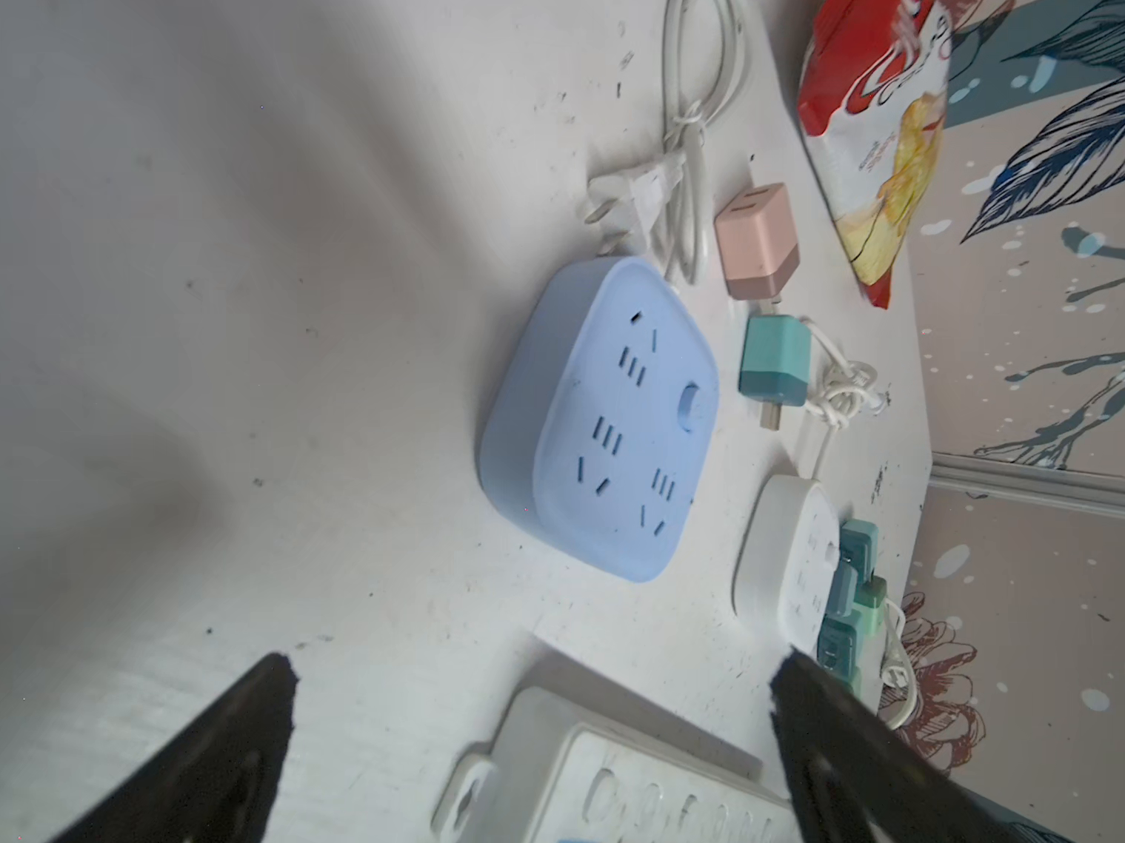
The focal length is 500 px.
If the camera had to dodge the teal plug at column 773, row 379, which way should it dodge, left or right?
left

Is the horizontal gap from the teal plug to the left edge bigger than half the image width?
yes

